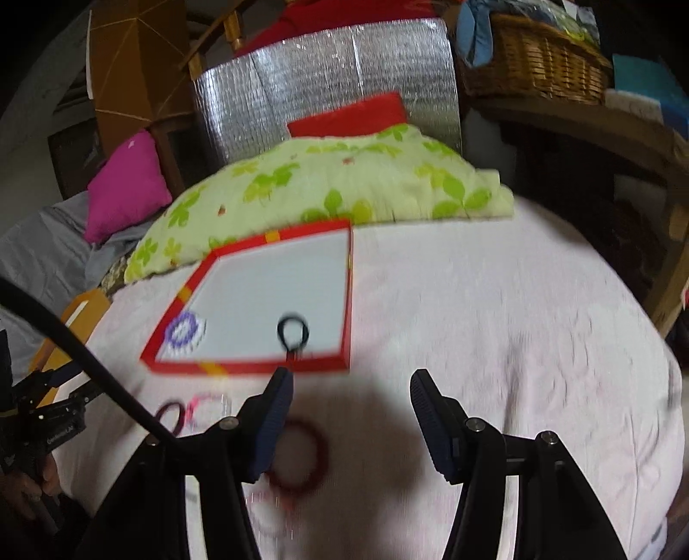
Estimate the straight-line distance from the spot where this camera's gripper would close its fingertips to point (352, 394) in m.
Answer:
0.095

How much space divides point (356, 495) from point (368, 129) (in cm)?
93.8

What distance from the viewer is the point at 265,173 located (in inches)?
18.74

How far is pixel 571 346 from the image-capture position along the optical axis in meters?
0.199

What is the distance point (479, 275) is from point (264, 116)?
38.55 inches

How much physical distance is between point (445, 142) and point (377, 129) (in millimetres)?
256

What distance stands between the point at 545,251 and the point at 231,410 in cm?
46.5

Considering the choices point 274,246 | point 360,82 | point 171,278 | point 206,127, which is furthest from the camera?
point 206,127

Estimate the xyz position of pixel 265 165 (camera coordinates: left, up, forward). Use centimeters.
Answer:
(18.9, 31.0, 51.5)

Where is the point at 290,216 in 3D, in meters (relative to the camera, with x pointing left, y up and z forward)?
(0.100, 0.147, 0.425)

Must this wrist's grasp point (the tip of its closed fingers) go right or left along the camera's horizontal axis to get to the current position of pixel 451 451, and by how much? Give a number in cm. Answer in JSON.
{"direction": "right", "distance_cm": 3.0}

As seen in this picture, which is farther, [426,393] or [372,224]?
[372,224]

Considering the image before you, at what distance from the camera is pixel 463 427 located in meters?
0.074

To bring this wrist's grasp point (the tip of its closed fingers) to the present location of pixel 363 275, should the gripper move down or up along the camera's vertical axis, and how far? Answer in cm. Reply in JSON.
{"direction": "up", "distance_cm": 7.3}

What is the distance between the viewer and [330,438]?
18.7 cm

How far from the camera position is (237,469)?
2.48 inches

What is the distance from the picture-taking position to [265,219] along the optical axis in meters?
0.430

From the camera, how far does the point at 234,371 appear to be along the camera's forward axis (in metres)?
0.237

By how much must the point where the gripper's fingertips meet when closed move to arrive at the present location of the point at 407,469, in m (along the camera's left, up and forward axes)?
(-0.040, -0.081, 0.029)

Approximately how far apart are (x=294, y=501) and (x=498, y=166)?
3.701ft

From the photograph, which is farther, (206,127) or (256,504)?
(206,127)

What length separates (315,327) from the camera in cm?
28.0

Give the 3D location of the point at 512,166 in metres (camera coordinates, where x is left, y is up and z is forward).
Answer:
(-0.638, 0.538, 0.789)

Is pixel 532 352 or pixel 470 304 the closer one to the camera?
pixel 532 352

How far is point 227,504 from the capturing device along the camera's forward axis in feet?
0.141

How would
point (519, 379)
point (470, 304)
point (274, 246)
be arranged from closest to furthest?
1. point (519, 379)
2. point (470, 304)
3. point (274, 246)

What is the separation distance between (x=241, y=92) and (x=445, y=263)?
40.12 inches
